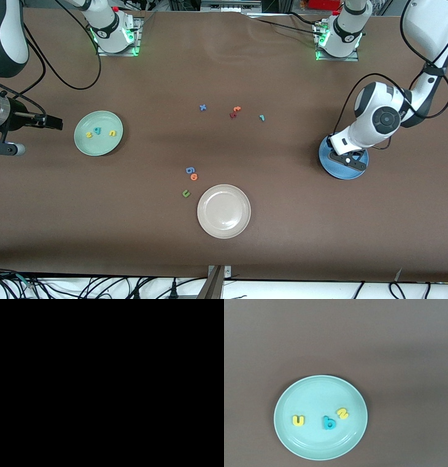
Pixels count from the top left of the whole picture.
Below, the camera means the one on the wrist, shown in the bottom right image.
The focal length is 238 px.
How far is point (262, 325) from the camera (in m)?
0.46
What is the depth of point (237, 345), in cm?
46.5
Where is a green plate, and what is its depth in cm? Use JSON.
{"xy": [304, 395], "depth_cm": 50.2}
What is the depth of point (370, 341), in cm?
47.2
